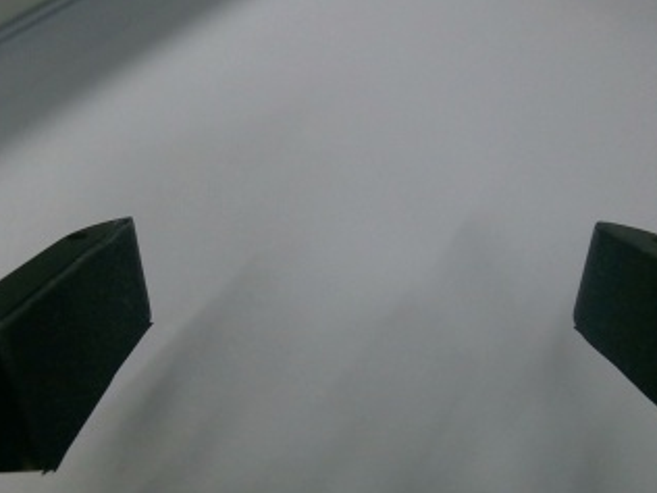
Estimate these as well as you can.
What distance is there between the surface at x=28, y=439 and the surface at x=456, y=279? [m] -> Best guess: 0.102 meters.
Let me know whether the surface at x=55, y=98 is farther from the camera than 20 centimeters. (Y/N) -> N
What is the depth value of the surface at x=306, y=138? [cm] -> Around 14.6 centimeters.
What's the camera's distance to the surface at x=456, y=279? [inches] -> That's 5.0 inches.
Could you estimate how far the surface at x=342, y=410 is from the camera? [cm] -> It's 11.1 centimeters away.
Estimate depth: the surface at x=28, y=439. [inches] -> About 2.4 inches from the camera.
